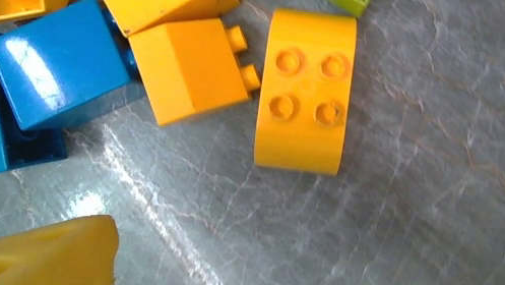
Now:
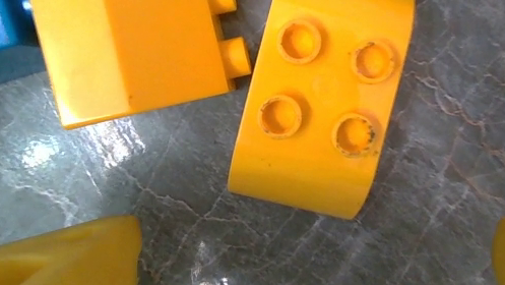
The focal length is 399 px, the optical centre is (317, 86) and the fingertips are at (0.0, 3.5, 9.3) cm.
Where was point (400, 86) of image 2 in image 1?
[356, 82]
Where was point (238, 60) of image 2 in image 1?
[252, 78]
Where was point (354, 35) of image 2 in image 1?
[319, 52]
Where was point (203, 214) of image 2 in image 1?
[241, 184]
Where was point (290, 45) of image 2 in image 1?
[282, 64]
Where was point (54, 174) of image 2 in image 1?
[143, 168]
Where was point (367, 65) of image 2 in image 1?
[330, 70]
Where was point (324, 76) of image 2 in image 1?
[304, 80]
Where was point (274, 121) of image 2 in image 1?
[278, 111]
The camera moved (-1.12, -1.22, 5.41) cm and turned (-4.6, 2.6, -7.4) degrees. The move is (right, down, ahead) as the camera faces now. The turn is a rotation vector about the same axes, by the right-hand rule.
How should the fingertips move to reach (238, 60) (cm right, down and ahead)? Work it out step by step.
In image 1: (252, 78)
Lens distortion: small
Corrected for the turn = (252, 78) rotated by (4.6, -2.6, 7.4) degrees = (237, 36)
Parallax in y = 36 - 60 = -24 px
Pixels from centre = 36 - 86 = -50 px
Depth = (focal length * move down - pixels from centre * move ahead) / parallax = (399 * (-1.22) - (-50) * 5.41) / (-24) = (-486.78 - (-270.5)) / (-24) = -216.28 / (-24) = 9.0 cm
Right of the camera = (x - centre x) * depth / focal length = (238 - 317) * 9.0 / 399 = -1.8 cm
Down from the camera = (y - centre y) * depth / focal length = (60 - 86) * 9.0 / 399 = -0.6 cm
Offset = (right, down, depth) - fingertips = (-1.8, -0.6, 9.0) - (0.0, 3.5, 9.3) = (-1.8, -4.1, -0.3) cm
Between the fingers? no
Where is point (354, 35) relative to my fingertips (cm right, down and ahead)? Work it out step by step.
In image 1: (319, 52)
Lens distortion: small
Corrected for the turn = (319, 52) rotated by (4.6, -2.6, 7.4) degrees = (307, 19)
Parallax in x = 307 - 354 = -47 px
Pixels from centre = 307 - 317 = -10 px
Depth = (focal length * move right - pixels from centre * move ahead) / parallax = (399 * (-1.12) - (-10) * 5.41) / (-47) = (-446.88 - (-54.1)) / (-47) = -392.78 / (-47) = 8.4 cm
Right of the camera = (x - centre x) * depth / focal length = (354 - 317) * 8.4 / 399 = 0.8 cm
Down from the camera = (y - centre y) * depth / focal length = (35 - 86) * 8.4 / 399 = -1.1 cm
Offset = (right, down, depth) - fingertips = (0.8, -1.1, 8.4) - (0.0, 3.5, 9.3) = (0.8, -4.6, -0.9) cm
Between the fingers? no
